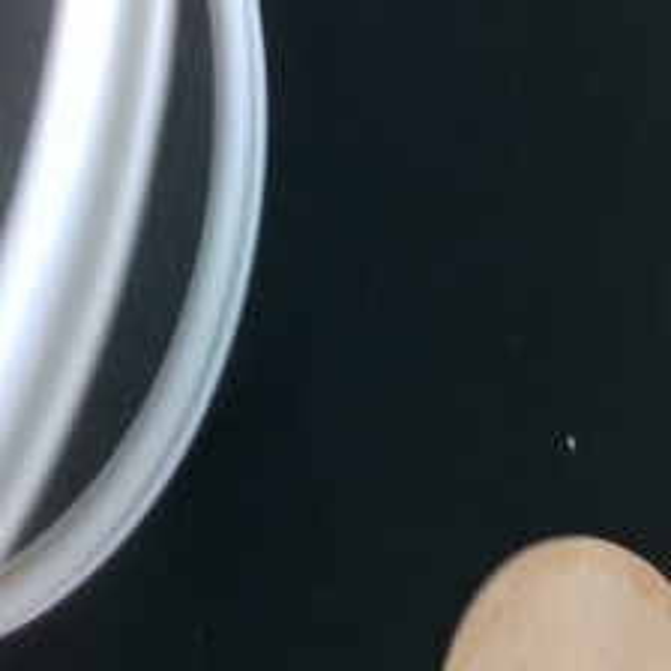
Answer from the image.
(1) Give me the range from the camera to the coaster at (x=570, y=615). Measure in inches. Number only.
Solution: 12.2
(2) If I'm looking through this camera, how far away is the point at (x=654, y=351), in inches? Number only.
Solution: 12.4
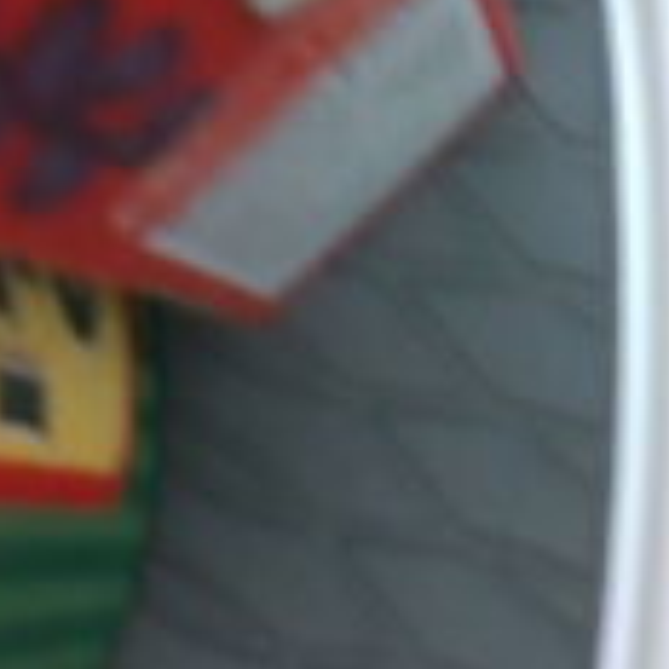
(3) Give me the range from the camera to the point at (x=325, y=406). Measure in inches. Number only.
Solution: 6.2
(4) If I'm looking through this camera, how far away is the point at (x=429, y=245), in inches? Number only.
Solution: 6.2
